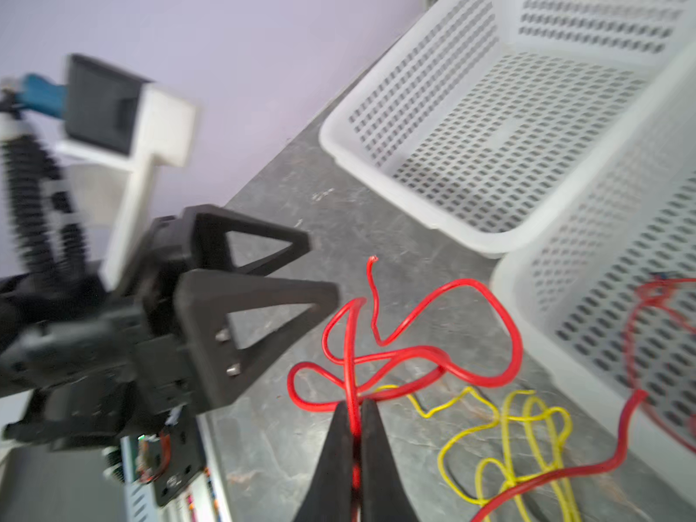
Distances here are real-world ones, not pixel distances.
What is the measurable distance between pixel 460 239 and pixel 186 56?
1.565 feet

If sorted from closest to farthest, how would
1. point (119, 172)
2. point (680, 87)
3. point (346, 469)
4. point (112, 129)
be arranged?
point (346, 469), point (112, 129), point (119, 172), point (680, 87)

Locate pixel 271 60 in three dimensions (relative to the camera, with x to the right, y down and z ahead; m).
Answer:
(-0.131, -0.324, 0.495)

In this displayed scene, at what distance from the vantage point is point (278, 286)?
5.89 inches

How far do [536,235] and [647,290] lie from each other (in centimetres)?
13.7

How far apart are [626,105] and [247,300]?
0.419 m

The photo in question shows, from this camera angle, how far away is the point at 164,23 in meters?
0.400

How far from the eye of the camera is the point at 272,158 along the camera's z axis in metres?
0.593

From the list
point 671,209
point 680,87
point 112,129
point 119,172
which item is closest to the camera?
point 112,129

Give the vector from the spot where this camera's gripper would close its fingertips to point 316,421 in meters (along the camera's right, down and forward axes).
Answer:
(-0.034, 0.112, 0.223)

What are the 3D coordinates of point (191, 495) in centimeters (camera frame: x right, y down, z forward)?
(-17.8, 24.9, 34.6)

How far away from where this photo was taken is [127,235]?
0.432 ft

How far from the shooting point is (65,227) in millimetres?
135

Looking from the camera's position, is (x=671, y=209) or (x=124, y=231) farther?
(x=671, y=209)

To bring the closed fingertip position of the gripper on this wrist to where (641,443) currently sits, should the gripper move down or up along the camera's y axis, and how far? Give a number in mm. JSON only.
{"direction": "down", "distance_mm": 37}

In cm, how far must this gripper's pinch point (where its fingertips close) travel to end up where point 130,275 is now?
12.0

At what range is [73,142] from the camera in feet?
0.386

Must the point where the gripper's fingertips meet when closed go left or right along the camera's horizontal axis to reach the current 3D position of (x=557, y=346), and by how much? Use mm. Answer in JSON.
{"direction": "right", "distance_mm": 125}

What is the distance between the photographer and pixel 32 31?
0.348 m

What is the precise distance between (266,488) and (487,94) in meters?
0.516

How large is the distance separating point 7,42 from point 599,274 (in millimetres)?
681

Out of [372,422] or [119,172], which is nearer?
[372,422]

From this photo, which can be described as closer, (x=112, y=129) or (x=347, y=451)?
(x=347, y=451)

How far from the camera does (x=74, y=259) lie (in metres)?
0.139

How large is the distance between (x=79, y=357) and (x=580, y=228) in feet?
1.067

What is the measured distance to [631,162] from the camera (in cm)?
21.4

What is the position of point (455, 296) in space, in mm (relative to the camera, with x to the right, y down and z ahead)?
(114, 34, 310)
